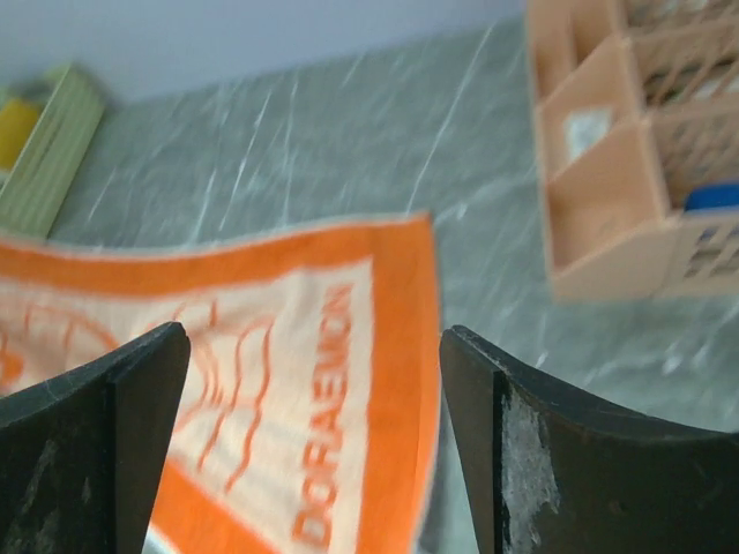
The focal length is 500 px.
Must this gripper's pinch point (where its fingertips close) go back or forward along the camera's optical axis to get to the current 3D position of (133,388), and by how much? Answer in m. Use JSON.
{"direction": "back", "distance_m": 0.044}

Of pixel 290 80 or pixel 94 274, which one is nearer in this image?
pixel 94 274

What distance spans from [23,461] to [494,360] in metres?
0.088

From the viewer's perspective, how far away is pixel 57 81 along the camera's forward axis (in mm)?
724

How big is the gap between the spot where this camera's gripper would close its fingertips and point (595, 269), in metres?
0.247

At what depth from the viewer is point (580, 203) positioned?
0.392 metres

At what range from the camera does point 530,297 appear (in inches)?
15.19

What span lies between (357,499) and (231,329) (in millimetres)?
194

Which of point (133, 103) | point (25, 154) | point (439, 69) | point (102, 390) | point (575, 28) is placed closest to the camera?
point (102, 390)

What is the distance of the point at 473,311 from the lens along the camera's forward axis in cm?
39.4

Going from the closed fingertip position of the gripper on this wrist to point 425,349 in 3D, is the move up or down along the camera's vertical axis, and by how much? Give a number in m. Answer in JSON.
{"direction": "down", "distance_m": 0.037}

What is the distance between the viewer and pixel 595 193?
379 millimetres

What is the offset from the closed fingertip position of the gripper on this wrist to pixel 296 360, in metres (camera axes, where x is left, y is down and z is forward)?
(0.046, 0.053, 0.273)

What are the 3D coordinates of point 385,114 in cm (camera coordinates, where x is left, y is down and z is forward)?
(-1.6, -17.4, 53.8)

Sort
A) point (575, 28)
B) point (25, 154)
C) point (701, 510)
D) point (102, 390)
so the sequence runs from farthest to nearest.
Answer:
point (25, 154), point (575, 28), point (102, 390), point (701, 510)

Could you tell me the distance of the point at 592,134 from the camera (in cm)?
38.9

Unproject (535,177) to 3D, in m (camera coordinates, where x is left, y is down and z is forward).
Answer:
(-0.140, -0.085, 0.438)

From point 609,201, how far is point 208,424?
14.31 inches

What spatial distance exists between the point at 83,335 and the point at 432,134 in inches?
15.09

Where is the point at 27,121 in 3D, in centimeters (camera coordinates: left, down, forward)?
(52.5, -23.8, 72.3)

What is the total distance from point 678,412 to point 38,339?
497 millimetres

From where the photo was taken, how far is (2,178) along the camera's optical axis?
691 mm

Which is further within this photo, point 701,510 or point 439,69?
point 439,69

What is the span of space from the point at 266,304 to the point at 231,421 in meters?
0.109

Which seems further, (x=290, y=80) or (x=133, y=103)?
(x=133, y=103)

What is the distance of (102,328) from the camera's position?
451 millimetres

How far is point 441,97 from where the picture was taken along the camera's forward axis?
523 mm
